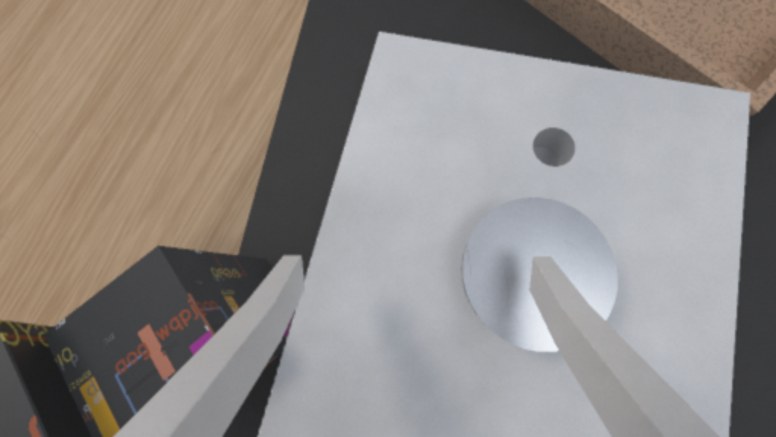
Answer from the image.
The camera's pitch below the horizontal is 78°.
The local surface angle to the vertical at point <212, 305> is 0°.
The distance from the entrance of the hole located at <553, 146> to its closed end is 26 mm.
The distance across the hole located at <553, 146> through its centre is 18 mm.
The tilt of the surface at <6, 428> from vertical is 73°.
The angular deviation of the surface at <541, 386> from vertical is 90°.
